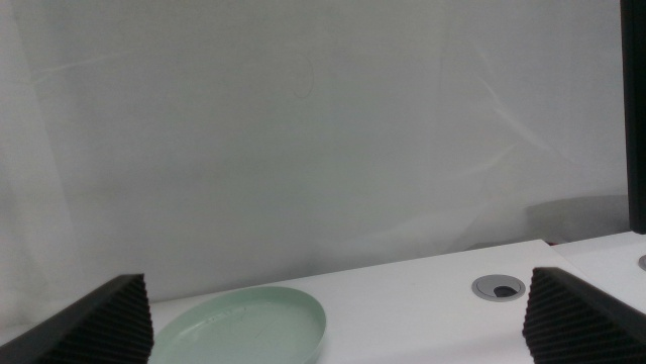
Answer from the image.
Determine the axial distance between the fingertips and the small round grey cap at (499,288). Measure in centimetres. 34.0 cm
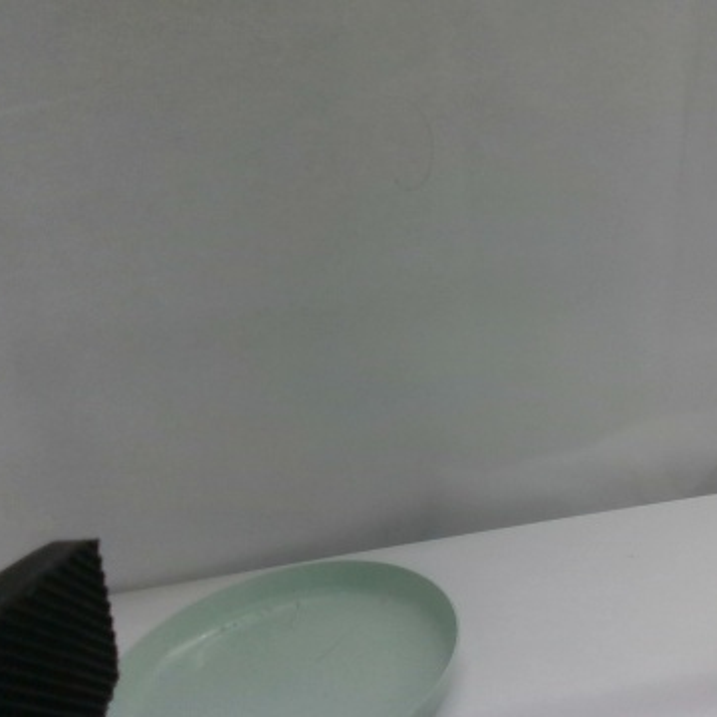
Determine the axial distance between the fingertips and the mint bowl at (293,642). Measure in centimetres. 32.1 cm
